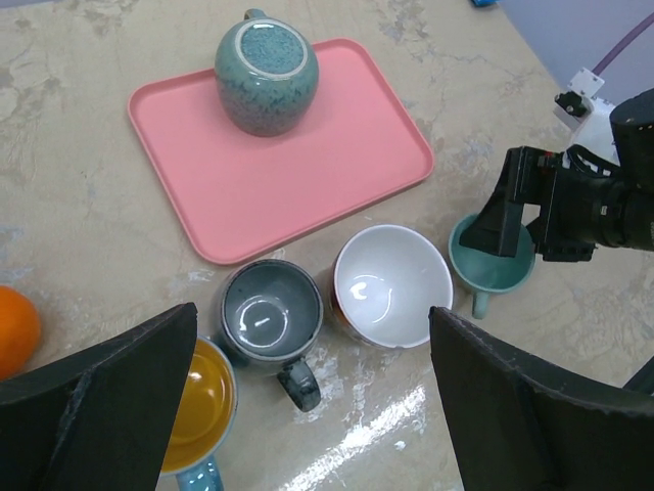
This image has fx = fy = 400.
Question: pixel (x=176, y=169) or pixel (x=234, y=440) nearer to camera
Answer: Pixel (x=234, y=440).

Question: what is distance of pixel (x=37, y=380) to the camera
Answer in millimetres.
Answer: 79 millimeters.

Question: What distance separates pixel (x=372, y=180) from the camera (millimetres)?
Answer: 471 millimeters.

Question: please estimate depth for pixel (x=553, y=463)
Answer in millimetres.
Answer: 68 millimeters.

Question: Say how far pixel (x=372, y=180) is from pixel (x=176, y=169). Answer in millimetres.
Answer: 217 millimeters.

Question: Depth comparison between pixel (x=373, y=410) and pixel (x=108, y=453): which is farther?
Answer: Pixel (x=373, y=410).

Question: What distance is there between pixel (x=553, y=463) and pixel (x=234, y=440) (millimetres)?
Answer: 333 millimeters.

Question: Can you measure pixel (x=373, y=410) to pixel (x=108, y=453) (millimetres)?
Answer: 332 millimeters.

